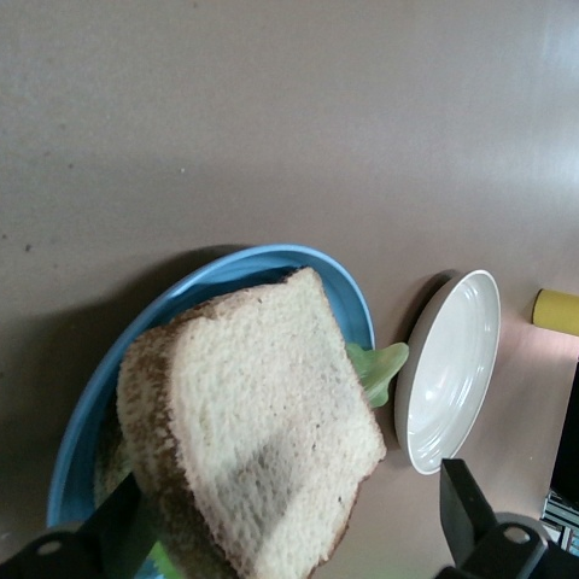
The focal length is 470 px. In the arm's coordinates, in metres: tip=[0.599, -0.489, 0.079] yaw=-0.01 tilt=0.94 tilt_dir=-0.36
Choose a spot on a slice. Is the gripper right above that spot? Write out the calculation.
Slice: at (253, 437)
Going straight down, the gripper lands at: (283, 459)
Error right in the image ~ -0.009 m
Error up in the image ~ 0.014 m
Image right, in the arm's axes = (cos(yaw), sin(yaw)) = (cos(-0.01), sin(-0.01)) = (1.000, -0.010)
Image up, in the arm's axes = (-sin(yaw), cos(yaw)) = (0.010, 1.000)
Move = error right * image right + error up * image up = -0.009 * (1.000, -0.010) + 0.014 * (0.010, 1.000) = (-0.009, 0.014) m
New position = tip + move = (0.599, -0.489) + (-0.009, 0.014) = (0.590, -0.475) m
Length of the move = sqrt((-0.009)**2 + 0.014**2) = 0.017 m
Lined up (within 0.02 m)? 0.017 < 0.02, so yes
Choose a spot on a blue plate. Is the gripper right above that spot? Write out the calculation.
Blue plate: at (253, 265)
Going straight down, the gripper lands at: (283, 459)
Error right in the image ~ 0.044 m (measured parallel to the ground, though from here the point appears left of the landing spot)
Error up in the image ~ 0.052 m
Image right, in the arm's axes = (cos(yaw), sin(yaw)) = (cos(-0.01), sin(-0.01)) = (1.000, -0.010)
Image up, in the arm's axes = (-sin(yaw), cos(yaw)) = (0.010, 1.000)
Move = error right * image right + error up * image up = 0.044 * (1.000, -0.010) + 0.052 * (0.010, 1.000) = (0.045, 0.052) m
New position = tip + move = (0.599, -0.489) + (0.045, 0.052) = (0.644, -0.437) m
Length of the move = sqrt(0.045**2 + 0.052**2) = 0.069 m
Lined up (within 0.02 m)? 0.069 >= 0.02, so no
